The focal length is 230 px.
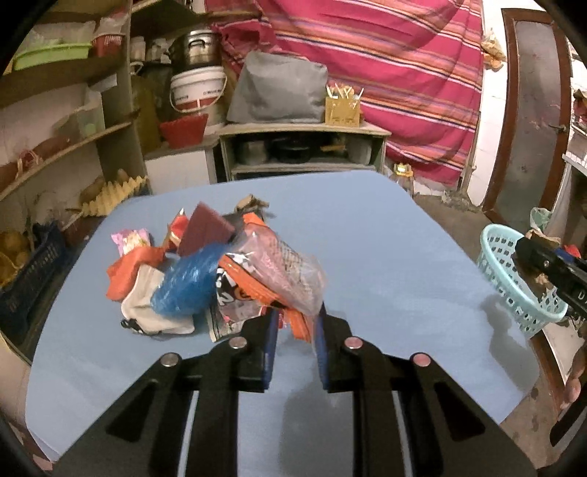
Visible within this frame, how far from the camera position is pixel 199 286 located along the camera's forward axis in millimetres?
176

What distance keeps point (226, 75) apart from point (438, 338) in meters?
1.359

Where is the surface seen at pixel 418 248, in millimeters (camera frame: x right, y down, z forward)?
(193, 12, 314)

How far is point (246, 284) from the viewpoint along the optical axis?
0.337 feet

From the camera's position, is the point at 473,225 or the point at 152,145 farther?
the point at 473,225

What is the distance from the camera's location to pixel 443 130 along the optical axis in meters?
1.189

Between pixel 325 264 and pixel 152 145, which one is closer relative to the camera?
pixel 325 264

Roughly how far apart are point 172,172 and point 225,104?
48.6cm

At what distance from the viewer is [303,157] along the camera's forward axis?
1027 mm

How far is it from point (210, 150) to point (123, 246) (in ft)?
2.267

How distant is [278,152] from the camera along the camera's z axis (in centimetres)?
102.5

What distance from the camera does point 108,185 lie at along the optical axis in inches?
29.23

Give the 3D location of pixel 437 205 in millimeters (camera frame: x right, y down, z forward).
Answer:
(1101, -272, 1472)

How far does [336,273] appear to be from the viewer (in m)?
0.282

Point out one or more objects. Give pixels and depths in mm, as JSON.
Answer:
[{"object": "blue plastic bag", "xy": [187, 283], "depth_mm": 177}, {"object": "blue table", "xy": [385, 257], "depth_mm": 304}]

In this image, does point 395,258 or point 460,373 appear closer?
point 460,373

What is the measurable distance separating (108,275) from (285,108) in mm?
952

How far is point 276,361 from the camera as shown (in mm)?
193
